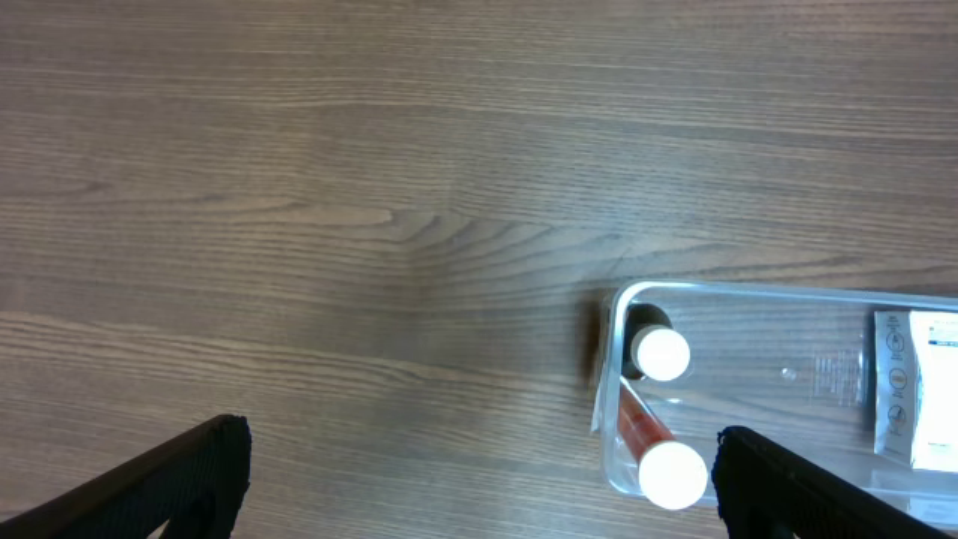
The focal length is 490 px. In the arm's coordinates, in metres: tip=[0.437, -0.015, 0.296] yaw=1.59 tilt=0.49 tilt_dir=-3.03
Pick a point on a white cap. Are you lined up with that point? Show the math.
White cap: pixel (674, 472)
Going straight down, the gripper lands at: (496, 324)
Error right in the image ≈ 0.094 m
Error up in the image ≈ -0.064 m
Image right, in the arm's axes = (cos(yaw), sin(yaw)) = (cos(1.59), sin(1.59)) = (-0.019, 1.000)
Image up, in the arm's axes = (-sin(yaw), cos(yaw)) = (-1.000, -0.019)
Move = error right × image right + error up × image up = 0.094 × (-0.019, 1.000) + (-0.064) × (-1.000, -0.019) = (0.062, 0.095) m
Target = tip + move = (0.437, -0.015) + (0.062, 0.095) = (0.499, 0.080) m
Distance to move = √(0.062² + 0.095²) = 0.113 m
Lined up (within 0.02 m)? 0.113 ≥ 0.02, so no
